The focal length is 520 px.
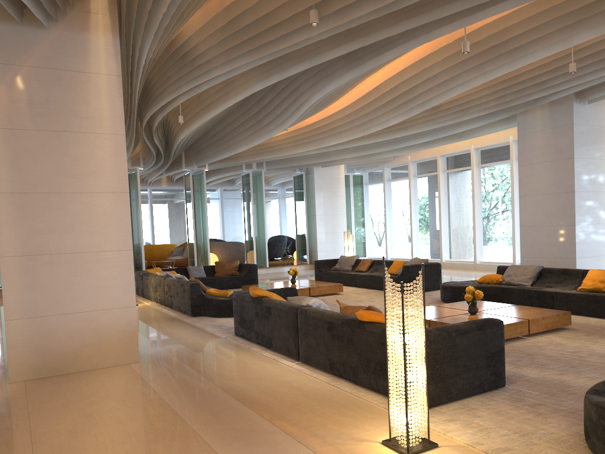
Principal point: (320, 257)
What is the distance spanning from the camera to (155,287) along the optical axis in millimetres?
10692

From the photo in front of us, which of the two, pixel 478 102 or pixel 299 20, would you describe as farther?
pixel 478 102

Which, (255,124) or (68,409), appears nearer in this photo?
(68,409)

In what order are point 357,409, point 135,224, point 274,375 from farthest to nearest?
point 135,224 → point 274,375 → point 357,409

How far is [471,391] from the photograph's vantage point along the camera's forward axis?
4079mm

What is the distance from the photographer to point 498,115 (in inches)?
429

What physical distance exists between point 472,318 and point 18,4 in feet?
19.1

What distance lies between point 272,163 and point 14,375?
43.1 ft

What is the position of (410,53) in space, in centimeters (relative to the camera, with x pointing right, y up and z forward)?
(141, 321, 826)

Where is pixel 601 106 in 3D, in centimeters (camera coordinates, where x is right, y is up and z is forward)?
(542, 292, 1013)

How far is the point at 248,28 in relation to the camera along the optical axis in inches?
242

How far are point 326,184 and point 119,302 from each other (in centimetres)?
1307

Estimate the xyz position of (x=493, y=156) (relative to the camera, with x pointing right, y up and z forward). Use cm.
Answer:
(483, 282, 1464)

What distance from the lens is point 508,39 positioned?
7011mm

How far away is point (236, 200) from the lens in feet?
80.9

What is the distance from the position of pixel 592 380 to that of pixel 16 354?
5363 mm

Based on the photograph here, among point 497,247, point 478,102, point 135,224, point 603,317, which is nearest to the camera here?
point 603,317

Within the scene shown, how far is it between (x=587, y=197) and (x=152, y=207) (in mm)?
17560

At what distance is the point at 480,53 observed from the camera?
24.7 feet

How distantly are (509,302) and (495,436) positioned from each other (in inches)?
212

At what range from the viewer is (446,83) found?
339 inches

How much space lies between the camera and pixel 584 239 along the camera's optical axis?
9943 millimetres

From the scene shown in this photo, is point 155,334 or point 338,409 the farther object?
point 155,334
